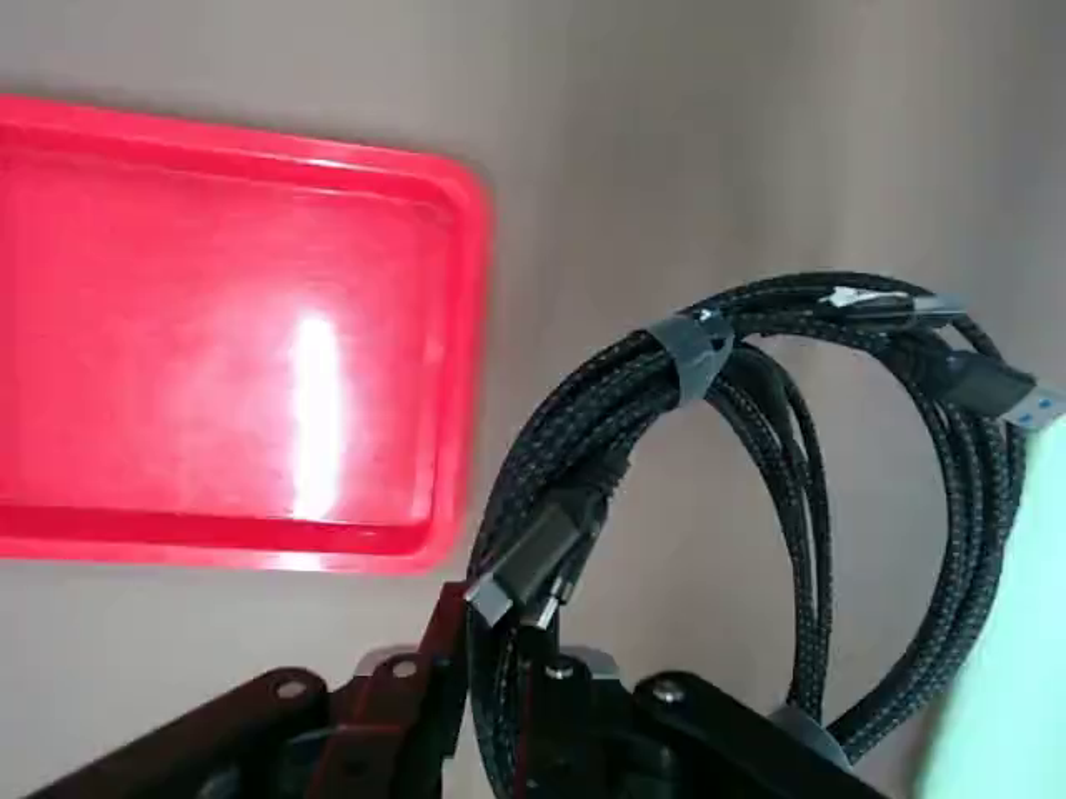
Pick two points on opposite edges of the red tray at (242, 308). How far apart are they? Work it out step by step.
Physical span ~ 26.7 cm
Opposite edges: (225, 564), (245, 130)
Span in pixels = sqrt((245 - 225)**2 + (564 - 130)**2) = 434 px
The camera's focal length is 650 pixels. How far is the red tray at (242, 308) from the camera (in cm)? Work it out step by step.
Depth = focal length * physical span / span in pixels = 650 * 26.7 / 434 = 40.0 cm
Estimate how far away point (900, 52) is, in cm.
42.6
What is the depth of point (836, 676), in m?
0.520
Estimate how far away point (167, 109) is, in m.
0.376
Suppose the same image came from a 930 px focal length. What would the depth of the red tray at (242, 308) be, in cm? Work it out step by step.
Depth = focal length * physical span / span in pixels = 930 * 26.7 / 434 = 57.2 cm
